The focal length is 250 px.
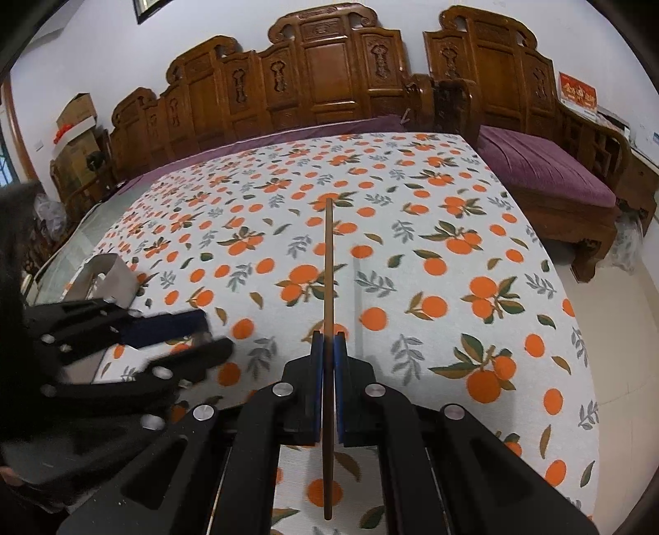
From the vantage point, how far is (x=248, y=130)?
1.102 metres

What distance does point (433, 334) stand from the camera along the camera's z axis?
174 mm

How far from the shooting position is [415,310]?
0.628 ft

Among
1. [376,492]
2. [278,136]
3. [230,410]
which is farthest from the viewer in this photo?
[278,136]

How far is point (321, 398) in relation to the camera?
0.259 ft

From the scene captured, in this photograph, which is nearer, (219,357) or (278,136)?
(219,357)

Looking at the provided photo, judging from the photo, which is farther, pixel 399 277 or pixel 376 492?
pixel 399 277

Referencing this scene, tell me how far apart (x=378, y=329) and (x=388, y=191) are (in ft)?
0.664

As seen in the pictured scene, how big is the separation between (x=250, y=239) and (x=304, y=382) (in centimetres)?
23.9

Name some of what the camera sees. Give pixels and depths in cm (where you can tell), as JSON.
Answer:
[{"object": "thin brown chopstick", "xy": [328, 288], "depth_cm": 14.6}, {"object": "table", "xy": [412, 198], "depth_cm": 29.6}, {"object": "pale tiled floor", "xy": [610, 329]}, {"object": "carved wooden bench", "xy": [321, 82], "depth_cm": 91.5}]

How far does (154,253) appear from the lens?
1.058 feet

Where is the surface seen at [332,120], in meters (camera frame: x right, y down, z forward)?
(0.021, -0.724, 1.010)

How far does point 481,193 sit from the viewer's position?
0.287 m

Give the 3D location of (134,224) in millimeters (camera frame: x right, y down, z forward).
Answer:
(-430, -120, 436)

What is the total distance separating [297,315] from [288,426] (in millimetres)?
142

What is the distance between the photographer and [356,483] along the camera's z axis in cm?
11.5

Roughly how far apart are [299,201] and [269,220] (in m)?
0.050

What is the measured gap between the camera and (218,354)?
128 millimetres
